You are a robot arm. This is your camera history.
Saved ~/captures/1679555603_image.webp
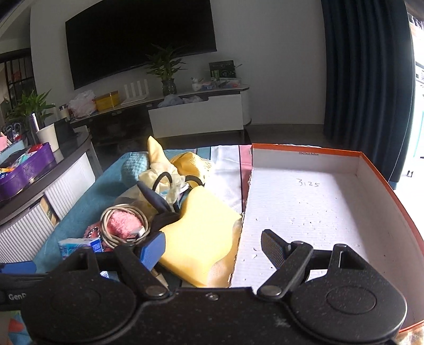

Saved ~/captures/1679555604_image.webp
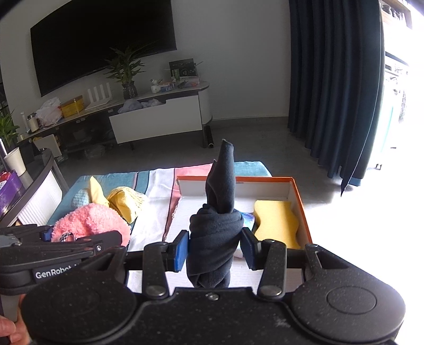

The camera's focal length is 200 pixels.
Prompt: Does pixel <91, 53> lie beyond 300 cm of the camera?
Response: No.

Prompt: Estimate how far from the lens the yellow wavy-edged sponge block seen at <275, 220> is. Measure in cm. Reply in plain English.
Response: The distance between the camera and the yellow wavy-edged sponge block seen at <275, 220> comes out to 29.7 cm.

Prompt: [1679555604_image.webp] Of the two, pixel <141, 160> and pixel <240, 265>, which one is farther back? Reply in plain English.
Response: Comparing pixel <240, 265> and pixel <141, 160>, the more distant object is pixel <141, 160>.

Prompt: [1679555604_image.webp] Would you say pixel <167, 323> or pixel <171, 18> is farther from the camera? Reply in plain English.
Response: Depth comparison of pixel <167, 323> and pixel <171, 18>: the farther is pixel <171, 18>.

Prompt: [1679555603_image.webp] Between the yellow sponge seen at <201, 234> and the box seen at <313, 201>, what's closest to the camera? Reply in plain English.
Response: Weighing the yellow sponge seen at <201, 234> against the box seen at <313, 201> for camera distance, the nearer is the yellow sponge.

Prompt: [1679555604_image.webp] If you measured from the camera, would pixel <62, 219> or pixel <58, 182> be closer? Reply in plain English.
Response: In the depth comparison of pixel <62, 219> and pixel <58, 182>, the closer one is pixel <62, 219>.

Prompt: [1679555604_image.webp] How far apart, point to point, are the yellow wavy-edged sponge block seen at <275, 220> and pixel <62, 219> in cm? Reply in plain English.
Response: The distance of the yellow wavy-edged sponge block seen at <275, 220> from pixel <62, 219> is about 28.9 cm.

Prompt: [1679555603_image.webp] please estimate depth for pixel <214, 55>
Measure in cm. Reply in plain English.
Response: The distance between the lens and pixel <214, 55> is 127.3 cm.

